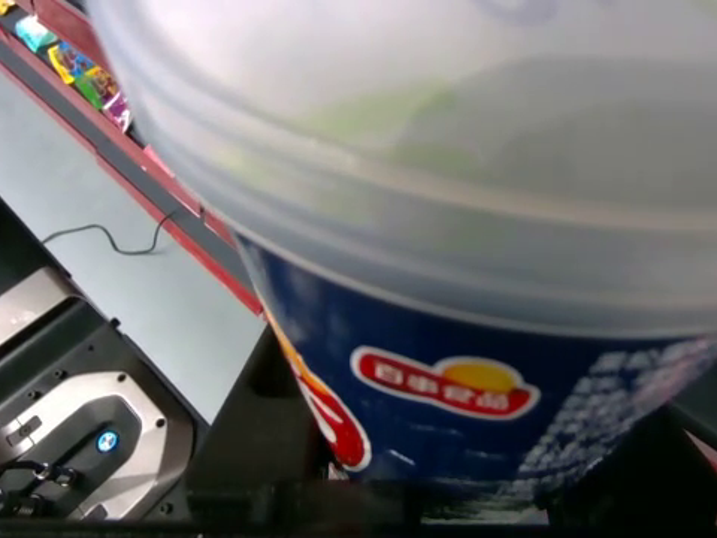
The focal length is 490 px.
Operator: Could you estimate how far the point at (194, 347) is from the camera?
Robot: 1269 millimetres
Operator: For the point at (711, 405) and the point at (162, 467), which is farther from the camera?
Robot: The point at (162, 467)
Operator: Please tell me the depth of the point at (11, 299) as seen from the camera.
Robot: 474 millimetres
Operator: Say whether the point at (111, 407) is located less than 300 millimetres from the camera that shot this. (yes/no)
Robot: No
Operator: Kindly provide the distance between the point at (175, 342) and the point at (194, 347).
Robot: 57 millimetres
